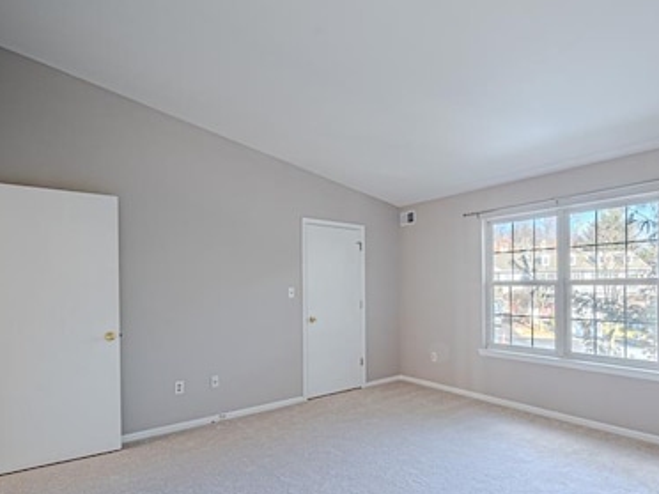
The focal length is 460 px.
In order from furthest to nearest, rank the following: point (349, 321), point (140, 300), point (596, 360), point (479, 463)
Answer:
point (349, 321), point (140, 300), point (596, 360), point (479, 463)

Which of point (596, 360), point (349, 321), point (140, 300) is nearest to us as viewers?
point (596, 360)

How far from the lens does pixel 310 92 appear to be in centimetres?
362

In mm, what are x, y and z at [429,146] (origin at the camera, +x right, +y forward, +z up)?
(922, 4113, 890)

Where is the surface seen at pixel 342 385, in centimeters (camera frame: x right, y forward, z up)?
(19, 538, -163)

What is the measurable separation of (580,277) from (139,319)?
12.7 feet

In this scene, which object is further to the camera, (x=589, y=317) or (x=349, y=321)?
(x=349, y=321)

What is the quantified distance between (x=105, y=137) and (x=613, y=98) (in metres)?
3.90

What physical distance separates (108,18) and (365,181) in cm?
278

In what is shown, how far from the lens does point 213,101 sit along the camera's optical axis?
4.15 metres

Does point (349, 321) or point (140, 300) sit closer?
point (140, 300)

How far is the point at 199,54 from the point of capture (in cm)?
345

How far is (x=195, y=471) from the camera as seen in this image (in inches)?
130

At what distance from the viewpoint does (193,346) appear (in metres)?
4.50

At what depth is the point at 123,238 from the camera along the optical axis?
4.26m

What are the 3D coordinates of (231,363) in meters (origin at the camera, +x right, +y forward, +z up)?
(-0.90, 4.67, -1.15)

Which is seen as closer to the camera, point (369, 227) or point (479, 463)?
point (479, 463)

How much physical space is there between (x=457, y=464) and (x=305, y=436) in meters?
1.38

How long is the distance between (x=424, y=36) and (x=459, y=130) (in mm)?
1175

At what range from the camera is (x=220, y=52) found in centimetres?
336

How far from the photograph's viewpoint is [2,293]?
145 inches

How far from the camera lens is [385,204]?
19.4ft

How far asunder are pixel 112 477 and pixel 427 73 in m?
3.42
